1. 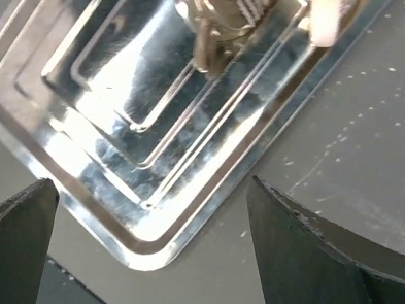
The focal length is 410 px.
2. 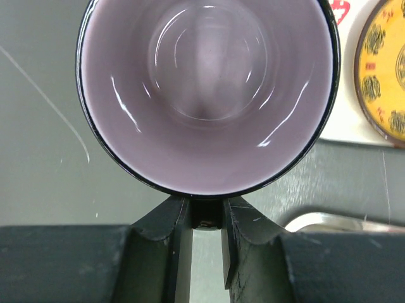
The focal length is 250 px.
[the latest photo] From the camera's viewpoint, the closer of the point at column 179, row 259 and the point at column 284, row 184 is the point at column 179, row 259.
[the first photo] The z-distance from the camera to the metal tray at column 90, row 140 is 13.3 inches.
